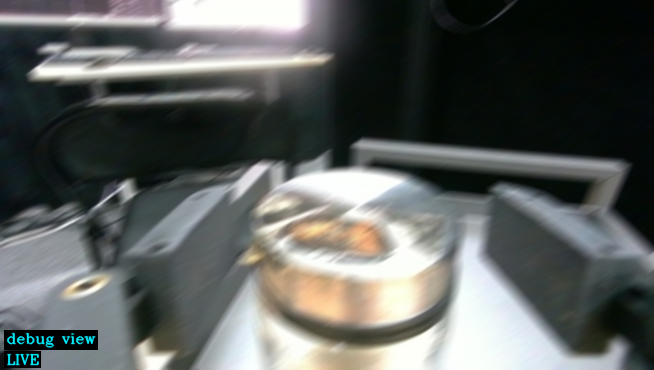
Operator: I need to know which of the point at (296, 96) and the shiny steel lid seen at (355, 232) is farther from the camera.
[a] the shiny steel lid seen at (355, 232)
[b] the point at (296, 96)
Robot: b
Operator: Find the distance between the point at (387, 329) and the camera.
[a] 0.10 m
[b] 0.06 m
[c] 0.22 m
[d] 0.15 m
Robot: b
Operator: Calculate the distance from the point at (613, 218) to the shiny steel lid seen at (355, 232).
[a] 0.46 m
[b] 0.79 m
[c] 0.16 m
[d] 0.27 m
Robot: d
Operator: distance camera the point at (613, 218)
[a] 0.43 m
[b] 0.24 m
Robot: b
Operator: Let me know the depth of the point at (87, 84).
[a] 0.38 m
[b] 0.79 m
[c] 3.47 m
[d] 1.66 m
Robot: d
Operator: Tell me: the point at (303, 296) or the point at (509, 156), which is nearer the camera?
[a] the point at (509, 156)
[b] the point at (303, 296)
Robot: b
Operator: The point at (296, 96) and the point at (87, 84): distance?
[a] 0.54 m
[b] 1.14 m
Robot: b
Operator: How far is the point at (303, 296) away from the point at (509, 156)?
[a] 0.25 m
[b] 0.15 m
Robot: a
